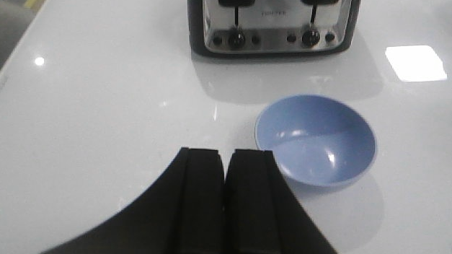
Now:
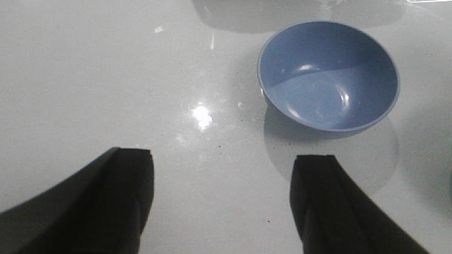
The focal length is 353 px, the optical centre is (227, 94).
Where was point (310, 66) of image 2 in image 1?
[301, 132]
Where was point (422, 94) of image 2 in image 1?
[402, 157]
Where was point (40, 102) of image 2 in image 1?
[63, 163]
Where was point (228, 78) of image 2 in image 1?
[230, 142]
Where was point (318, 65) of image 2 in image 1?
[307, 131]
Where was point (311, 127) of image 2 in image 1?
[302, 181]
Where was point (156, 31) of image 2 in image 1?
[165, 103]
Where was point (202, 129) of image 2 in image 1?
hidden
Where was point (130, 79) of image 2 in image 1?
[143, 143]
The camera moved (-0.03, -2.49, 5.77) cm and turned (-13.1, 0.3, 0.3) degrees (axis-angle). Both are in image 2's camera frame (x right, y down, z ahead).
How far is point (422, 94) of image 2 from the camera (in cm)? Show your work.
In image 1: (402, 157)
Lens distortion: small
Without the rotation = (402, 157) rotated by (13.1, -0.3, -0.3) degrees = (397, 75)
Disparity in x = 397 - 422 = -25 px
Pixels from centre = 397 - 227 = 170 px
Depth = (focal length * move right - pixels from centre * move ahead) / disparity = (353 * (-0.03) - 170 * 5.77) / (-25) = (-10.59 - 980.9) / (-25) = -991.49 / (-25) = 39.7 cm
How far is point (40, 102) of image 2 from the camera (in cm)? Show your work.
In image 1: (63, 163)
Lens distortion: small
Without the rotation = (63, 163) rotated by (13.1, -0.3, -0.3) degrees = (64, 82)
Disparity in x = 64 - 40 = 24 px
Pixels from centre = 64 - 227 = -163 px
Depth = (focal length * move right - pixels from centre * move ahead) / disparity = (353 * (-0.03) - (-163) * 5.77) / 24 = (-10.59 - (-940.51)) / 24 = 929.92 / 24 = 38.7 cm
